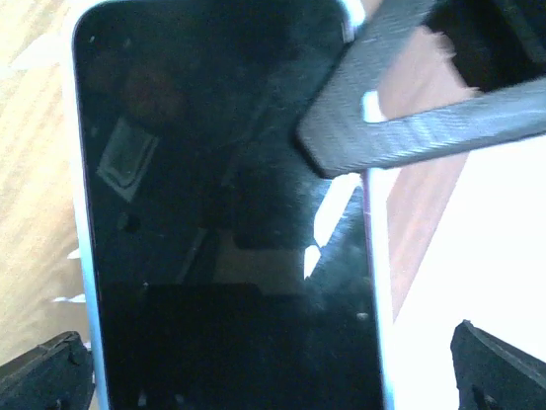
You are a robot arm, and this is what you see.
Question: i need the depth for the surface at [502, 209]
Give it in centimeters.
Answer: I'd estimate 59.6 cm.

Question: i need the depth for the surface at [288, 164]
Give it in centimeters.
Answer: I'd estimate 9.9 cm.

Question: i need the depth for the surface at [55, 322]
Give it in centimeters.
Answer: I'd estimate 24.4 cm.

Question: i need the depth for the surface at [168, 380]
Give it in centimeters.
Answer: I'd estimate 10.0 cm.

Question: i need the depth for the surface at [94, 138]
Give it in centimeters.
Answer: I'd estimate 9.8 cm.

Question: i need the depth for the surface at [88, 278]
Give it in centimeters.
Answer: I'd estimate 9.9 cm.

